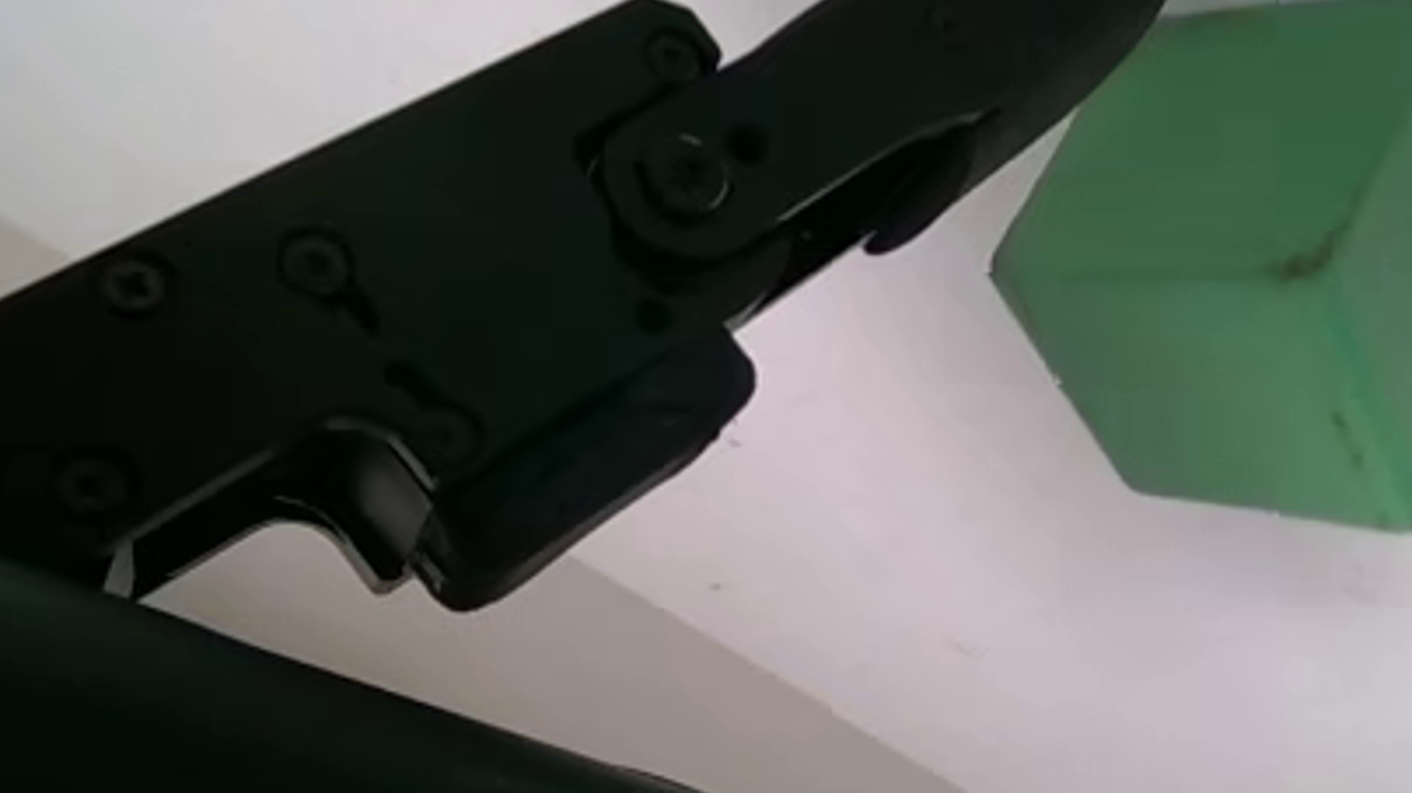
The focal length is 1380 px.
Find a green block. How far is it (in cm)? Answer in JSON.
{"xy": [1263, 263], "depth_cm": 15.3}
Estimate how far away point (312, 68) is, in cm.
33.3
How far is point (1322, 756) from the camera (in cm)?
41.4
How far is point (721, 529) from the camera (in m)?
0.519
